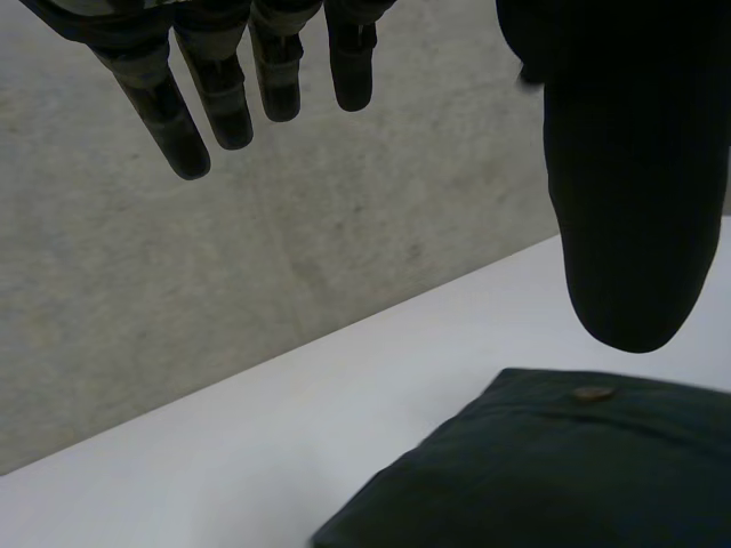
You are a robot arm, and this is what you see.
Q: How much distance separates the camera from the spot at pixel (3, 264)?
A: 0.528 m
